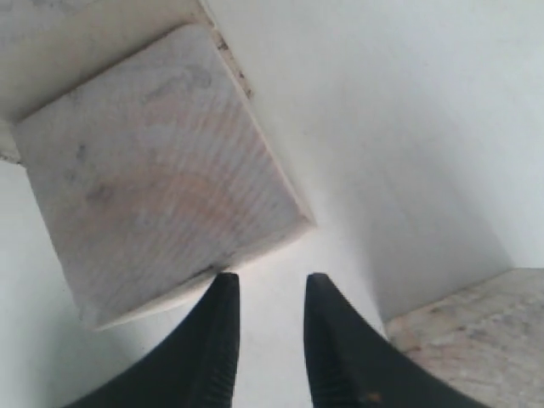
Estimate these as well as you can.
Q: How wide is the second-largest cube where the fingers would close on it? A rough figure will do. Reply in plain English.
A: Around 6 cm across.
